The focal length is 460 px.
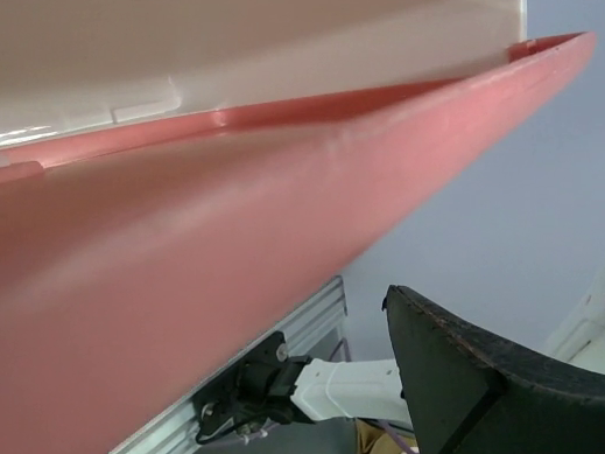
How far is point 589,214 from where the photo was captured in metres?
0.62

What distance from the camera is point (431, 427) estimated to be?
0.11 meters

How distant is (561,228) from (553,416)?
673mm

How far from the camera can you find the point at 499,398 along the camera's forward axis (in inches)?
2.90

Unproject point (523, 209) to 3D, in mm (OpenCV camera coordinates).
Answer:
(315, -25, 665)

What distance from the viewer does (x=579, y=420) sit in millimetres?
54

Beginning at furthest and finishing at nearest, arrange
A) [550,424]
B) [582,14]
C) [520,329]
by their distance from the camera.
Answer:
1. [520,329]
2. [582,14]
3. [550,424]

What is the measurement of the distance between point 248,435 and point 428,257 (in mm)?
408

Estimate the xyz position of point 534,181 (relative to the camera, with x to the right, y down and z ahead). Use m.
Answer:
(0.319, -0.062, 0.643)

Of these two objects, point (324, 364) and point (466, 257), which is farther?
point (466, 257)

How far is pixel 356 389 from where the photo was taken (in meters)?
0.51

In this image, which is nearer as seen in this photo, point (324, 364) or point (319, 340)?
point (324, 364)

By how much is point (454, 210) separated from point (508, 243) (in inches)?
3.63

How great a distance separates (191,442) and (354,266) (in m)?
0.42

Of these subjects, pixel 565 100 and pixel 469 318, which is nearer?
pixel 565 100

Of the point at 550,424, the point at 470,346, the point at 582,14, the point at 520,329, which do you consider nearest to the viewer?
the point at 550,424

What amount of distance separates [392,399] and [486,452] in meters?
0.42

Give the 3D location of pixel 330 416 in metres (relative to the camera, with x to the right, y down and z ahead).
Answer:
(0.034, 0.232, 0.556)

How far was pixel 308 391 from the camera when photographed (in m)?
0.56

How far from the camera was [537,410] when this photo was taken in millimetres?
63

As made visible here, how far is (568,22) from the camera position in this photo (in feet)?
1.83

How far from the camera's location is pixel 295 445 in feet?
2.61
